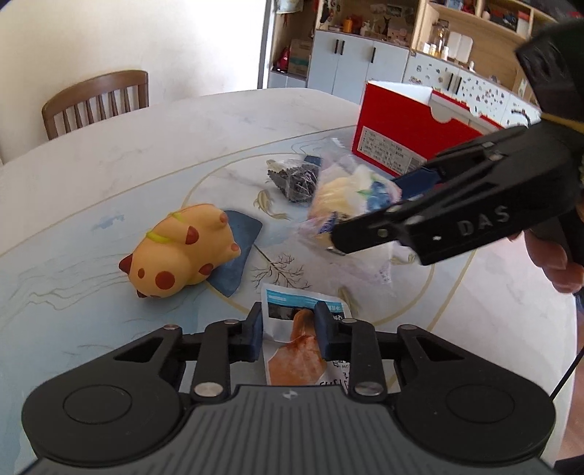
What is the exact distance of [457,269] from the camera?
0.752ft

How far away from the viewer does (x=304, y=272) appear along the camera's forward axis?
206 mm

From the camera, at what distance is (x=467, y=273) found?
22.6 centimetres

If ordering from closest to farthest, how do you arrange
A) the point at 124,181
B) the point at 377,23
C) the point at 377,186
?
the point at 377,186, the point at 124,181, the point at 377,23

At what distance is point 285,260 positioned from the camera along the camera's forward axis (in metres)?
0.213

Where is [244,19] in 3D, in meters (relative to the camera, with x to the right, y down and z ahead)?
(-0.213, -1.066, 0.956)

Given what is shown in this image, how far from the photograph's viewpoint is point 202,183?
276 millimetres

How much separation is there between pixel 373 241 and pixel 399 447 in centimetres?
10.9

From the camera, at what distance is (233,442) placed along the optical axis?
43 mm

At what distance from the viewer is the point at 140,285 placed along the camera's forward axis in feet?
0.482

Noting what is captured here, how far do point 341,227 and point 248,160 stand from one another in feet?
0.683

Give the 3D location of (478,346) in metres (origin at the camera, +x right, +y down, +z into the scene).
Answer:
(0.151, 0.081, 0.169)

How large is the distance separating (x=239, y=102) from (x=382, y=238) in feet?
1.611

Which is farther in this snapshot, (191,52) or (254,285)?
(191,52)

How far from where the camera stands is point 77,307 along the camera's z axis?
152mm

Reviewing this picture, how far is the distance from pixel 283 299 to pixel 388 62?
7.577ft

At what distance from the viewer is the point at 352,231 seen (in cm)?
14.6

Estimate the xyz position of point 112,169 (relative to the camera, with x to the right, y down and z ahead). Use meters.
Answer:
(-0.221, -0.094, 0.283)

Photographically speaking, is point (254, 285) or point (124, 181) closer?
point (254, 285)

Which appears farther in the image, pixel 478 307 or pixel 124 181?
pixel 124 181

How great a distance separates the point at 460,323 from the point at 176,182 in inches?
12.06

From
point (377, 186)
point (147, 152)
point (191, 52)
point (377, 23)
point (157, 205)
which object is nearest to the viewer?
point (377, 186)

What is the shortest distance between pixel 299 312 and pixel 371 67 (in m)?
2.384
